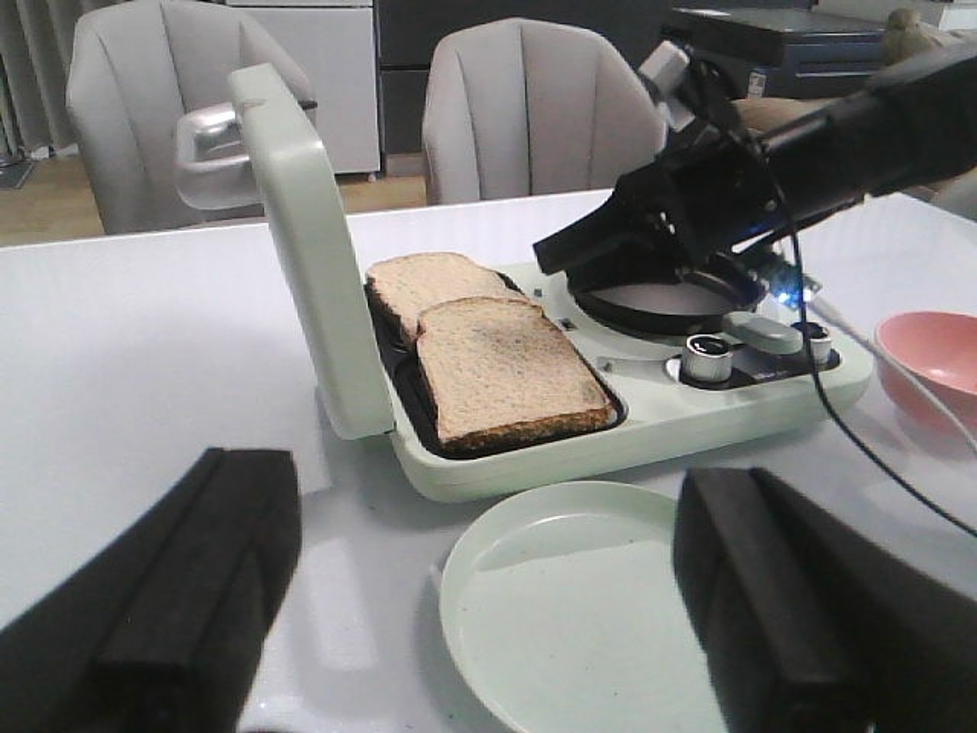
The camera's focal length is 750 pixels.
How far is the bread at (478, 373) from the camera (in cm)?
51.5
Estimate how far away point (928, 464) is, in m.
0.531
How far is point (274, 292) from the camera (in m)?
0.749
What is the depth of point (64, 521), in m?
0.464
